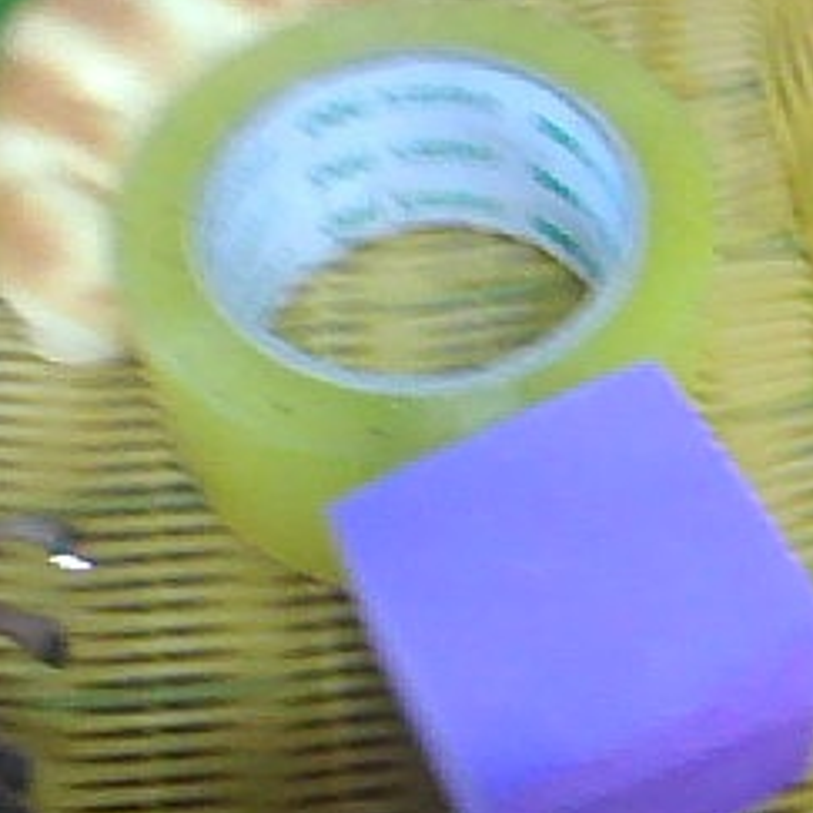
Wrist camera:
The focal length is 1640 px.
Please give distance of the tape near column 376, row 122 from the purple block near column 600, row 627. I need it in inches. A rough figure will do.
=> around 5 in
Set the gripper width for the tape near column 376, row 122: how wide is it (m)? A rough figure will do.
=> around 0.11 m
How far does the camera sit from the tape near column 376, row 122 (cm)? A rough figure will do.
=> around 33 cm
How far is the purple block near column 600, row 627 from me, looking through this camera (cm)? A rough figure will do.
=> around 24 cm
